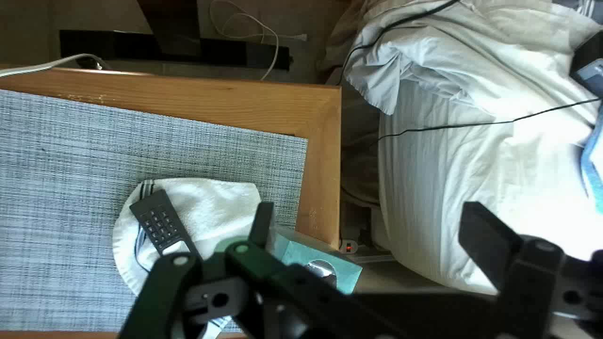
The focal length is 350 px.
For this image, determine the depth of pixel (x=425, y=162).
approx. 76.6 cm

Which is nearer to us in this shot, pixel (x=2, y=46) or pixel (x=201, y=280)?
pixel (x=201, y=280)

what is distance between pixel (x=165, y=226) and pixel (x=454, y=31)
approx. 61.4 cm

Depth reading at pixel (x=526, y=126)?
approx. 64.9 cm

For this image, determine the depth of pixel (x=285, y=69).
approx. 125.9 cm

